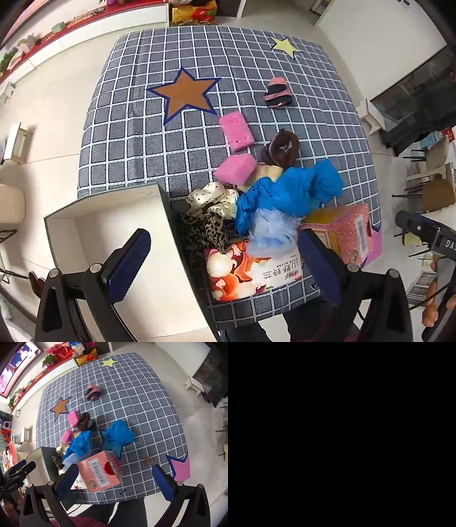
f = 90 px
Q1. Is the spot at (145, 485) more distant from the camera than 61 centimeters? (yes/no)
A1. No.

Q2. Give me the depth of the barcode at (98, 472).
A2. The barcode at (98, 472) sits about 17.6 centimeters away.

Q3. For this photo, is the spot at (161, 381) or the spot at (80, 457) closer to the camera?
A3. It's the spot at (80, 457).

